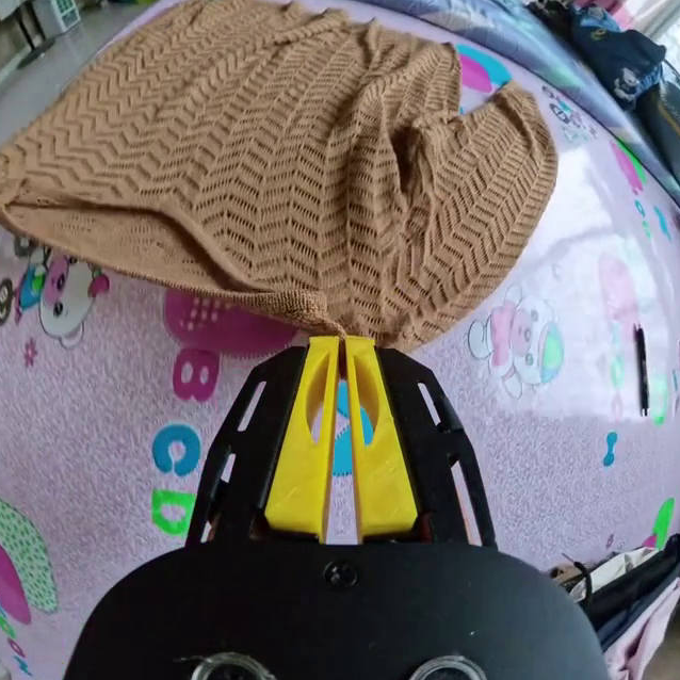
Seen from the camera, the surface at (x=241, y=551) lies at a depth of 5 centimetres.
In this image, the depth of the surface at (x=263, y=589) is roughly 4 centimetres.
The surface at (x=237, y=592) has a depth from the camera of 4 centimetres.
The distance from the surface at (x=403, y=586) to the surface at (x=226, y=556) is 3 centimetres.
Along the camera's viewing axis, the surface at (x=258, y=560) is 5 centimetres out.
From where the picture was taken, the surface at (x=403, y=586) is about 4 centimetres away.
